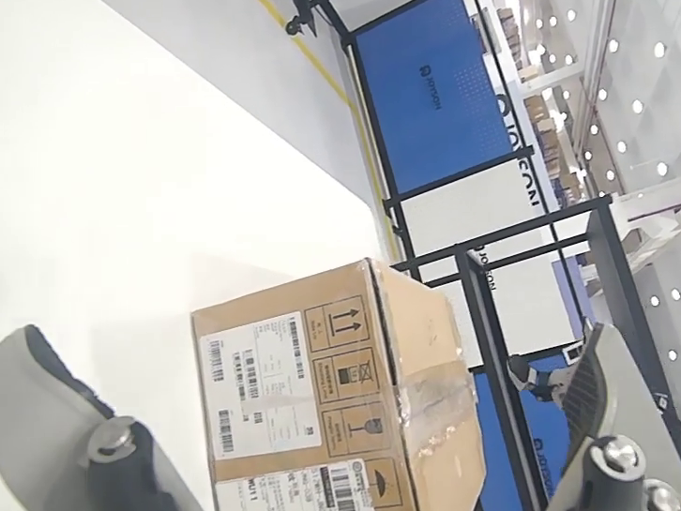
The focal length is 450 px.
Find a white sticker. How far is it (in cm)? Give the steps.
Pixel: (257, 383)
Edge pixels: (248, 324), (268, 453)
Size in the image = sqrt((268 - 248)^2 + (453 - 324)^2) = 131 px
Physical size ≈ 10.0 cm
Depth = focal length * physical size / size in the image = 450 * 10.0 / 131 = 34.4 cm
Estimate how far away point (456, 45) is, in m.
3.39
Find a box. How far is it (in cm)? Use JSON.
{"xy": [337, 383], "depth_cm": 32.4}
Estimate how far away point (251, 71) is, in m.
2.04
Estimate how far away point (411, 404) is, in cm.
33.1
